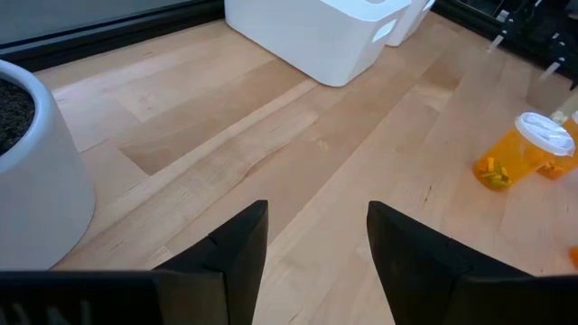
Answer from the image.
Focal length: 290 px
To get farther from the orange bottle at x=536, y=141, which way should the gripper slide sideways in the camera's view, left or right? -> Left
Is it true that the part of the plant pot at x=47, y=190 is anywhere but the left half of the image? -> No
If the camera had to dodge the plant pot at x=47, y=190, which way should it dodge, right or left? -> Right
